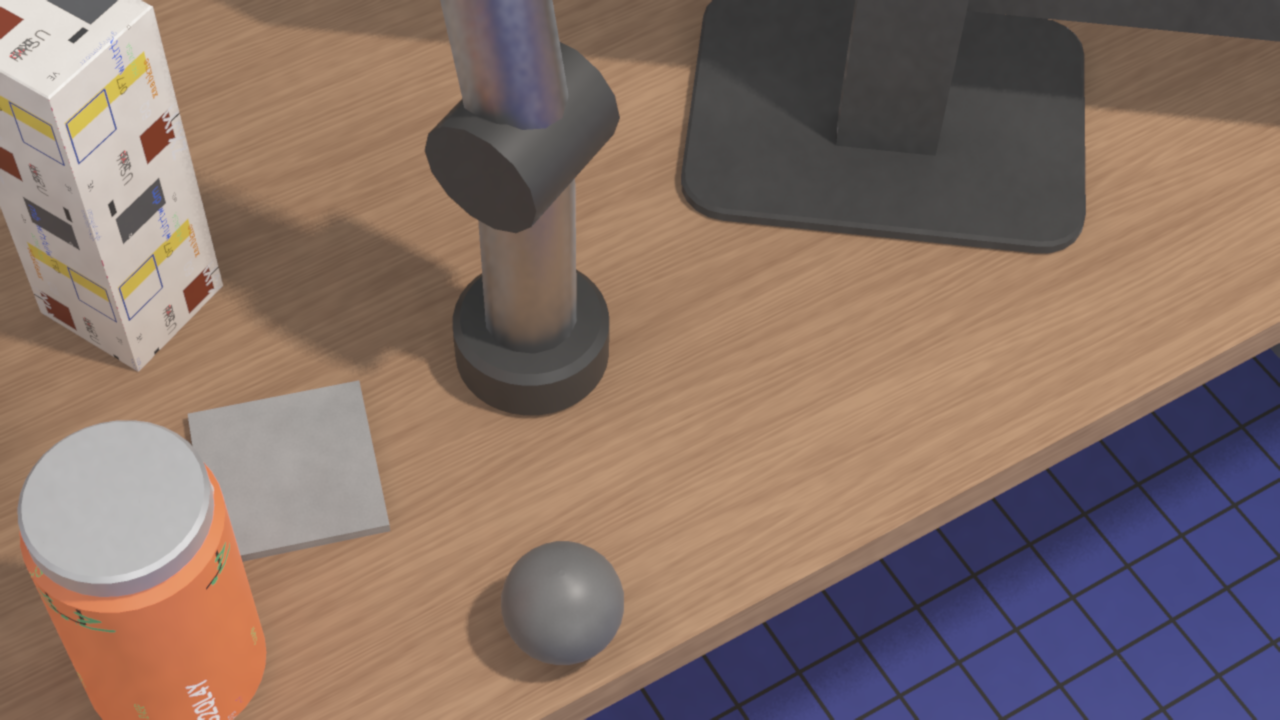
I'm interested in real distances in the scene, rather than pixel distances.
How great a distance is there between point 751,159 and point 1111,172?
20.1 cm

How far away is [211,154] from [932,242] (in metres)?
0.398

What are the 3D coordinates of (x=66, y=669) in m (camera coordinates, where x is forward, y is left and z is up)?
(0.934, 0.266, -0.143)

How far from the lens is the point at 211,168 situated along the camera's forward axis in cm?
110.6

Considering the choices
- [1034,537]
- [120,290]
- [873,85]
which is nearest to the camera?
[120,290]

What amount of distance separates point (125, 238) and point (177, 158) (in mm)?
46

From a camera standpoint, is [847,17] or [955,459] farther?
[847,17]

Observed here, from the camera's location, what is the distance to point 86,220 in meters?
0.928

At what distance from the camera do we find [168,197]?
0.975m

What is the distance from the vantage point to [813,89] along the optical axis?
1134 mm

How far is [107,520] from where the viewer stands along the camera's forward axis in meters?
0.803

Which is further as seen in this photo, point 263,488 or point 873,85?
point 873,85

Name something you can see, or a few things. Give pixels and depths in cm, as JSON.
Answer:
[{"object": "tile", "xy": [294, 469], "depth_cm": 99.0}, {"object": "box", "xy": [100, 174], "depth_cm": 91.7}]

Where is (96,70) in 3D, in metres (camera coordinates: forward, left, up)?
(0.878, 0.237, 0.126)

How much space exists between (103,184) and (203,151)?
0.193 metres

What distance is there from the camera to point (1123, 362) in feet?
3.425

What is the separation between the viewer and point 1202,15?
40.78 inches

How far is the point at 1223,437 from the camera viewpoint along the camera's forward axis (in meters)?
1.801
